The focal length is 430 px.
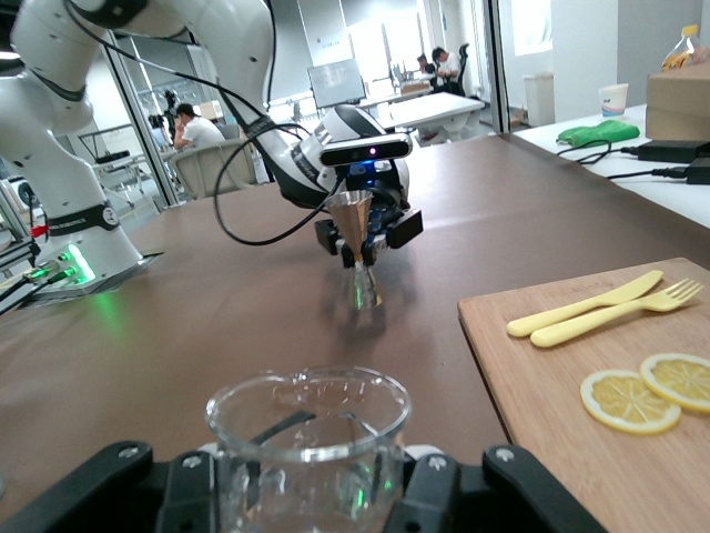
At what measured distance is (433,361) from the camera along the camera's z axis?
409 mm

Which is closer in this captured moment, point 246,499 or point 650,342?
point 246,499

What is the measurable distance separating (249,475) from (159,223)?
52.55 inches

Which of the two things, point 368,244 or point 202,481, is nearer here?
point 202,481

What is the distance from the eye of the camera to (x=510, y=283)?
0.51 m

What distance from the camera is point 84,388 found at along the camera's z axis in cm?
51.0

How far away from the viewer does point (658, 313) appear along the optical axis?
0.37 meters

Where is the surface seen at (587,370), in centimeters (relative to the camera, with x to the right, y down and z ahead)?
(17.6, 7.8, 32.7)

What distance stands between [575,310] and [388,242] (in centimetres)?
19.3

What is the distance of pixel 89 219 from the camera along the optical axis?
0.83 metres

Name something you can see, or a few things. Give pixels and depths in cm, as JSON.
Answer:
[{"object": "cutting board", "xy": [533, 376], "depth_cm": 33.4}]

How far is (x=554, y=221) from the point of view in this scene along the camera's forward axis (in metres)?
0.65

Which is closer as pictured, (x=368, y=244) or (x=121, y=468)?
(x=121, y=468)

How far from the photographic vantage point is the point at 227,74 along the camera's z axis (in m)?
0.56

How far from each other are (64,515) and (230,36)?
575 millimetres

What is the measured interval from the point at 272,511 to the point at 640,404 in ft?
0.93

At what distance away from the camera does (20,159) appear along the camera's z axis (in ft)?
2.42

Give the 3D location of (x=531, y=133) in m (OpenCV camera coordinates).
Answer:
(0.523, -0.404, 1.284)
